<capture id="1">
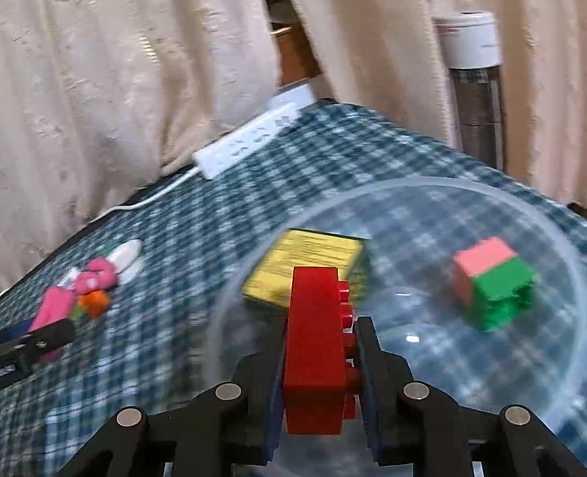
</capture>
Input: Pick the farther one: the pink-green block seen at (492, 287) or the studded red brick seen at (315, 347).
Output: The pink-green block
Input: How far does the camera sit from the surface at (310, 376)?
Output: 9cm
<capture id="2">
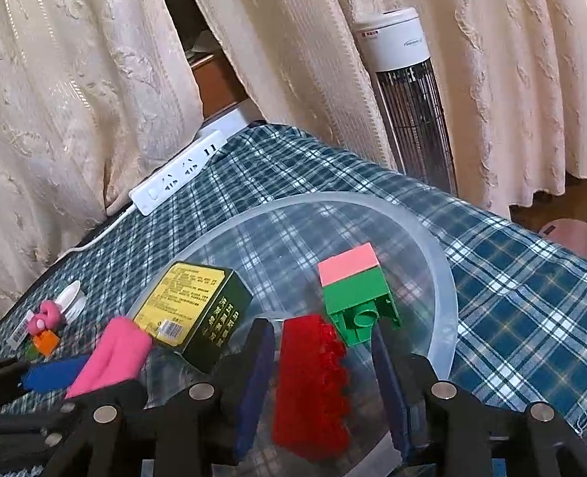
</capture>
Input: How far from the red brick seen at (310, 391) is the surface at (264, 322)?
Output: 4cm
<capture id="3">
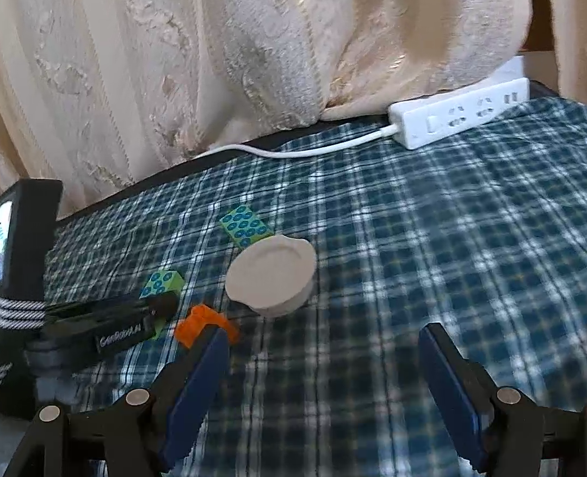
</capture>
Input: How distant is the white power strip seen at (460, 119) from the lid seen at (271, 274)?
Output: 26cm
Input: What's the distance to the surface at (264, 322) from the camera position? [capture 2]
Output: 12cm
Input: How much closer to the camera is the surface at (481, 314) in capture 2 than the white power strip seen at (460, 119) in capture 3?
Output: 17cm
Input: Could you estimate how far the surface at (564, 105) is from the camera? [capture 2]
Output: 82cm
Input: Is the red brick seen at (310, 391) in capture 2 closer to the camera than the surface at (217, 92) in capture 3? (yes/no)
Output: Yes
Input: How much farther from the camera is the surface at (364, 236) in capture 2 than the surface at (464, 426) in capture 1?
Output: 16cm
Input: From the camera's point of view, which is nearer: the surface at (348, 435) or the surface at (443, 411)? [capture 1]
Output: The surface at (443, 411)
